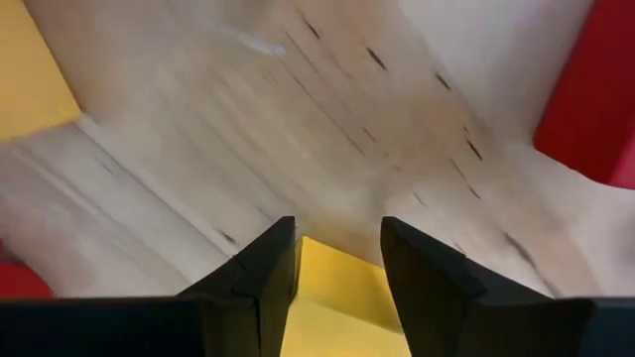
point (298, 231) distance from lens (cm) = 12
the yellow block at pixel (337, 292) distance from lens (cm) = 10
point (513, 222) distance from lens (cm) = 12
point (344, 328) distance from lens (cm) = 10
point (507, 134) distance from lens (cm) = 10
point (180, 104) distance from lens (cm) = 10
